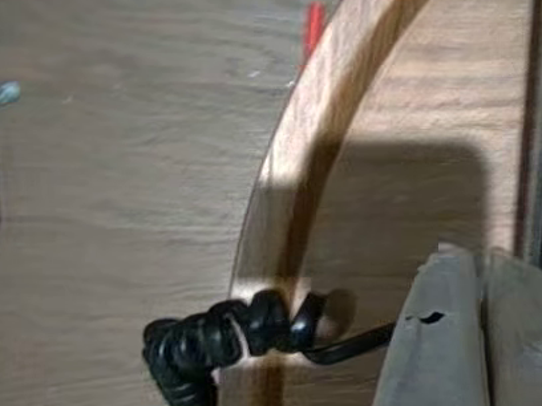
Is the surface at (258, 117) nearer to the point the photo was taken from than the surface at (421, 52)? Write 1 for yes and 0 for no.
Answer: 0
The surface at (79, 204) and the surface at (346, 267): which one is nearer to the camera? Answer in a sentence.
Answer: The surface at (346, 267) is nearer.
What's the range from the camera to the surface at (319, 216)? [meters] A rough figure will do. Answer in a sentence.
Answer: Its depth is about 0.22 meters.
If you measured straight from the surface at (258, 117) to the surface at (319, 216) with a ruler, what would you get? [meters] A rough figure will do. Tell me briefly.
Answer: About 0.63 meters.
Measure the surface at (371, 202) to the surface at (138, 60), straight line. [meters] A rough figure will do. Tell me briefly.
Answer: 0.67 meters
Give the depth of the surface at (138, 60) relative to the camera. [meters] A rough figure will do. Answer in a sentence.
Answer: The depth is 0.86 meters.
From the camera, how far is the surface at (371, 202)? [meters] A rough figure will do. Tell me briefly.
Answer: Somewhere near 0.22 meters.
